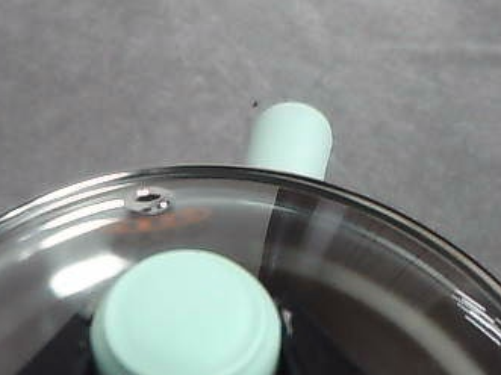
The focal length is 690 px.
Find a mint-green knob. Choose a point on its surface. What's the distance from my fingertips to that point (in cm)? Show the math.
Where the fingertips would meet: pixel (192, 322), depth: about 12.3 cm
Mint-green knob: pixel (186, 324), depth: about 10.8 cm
Ahead = object depth - fingertip depth = 10.8 - 12.3 = -1.5 cm
Right of the fingertips: about -0.1 cm
Down from the fingertips: about -0.3 cm
Total distance = sqrt(ahead^2 + right^2 + down^2) = sqrt((-1.5)^2 + (-0.1)^2 + (-0.3)^2) = 1.5 cm
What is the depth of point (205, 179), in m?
0.194
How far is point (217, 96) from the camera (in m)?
0.478
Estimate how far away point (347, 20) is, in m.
0.542
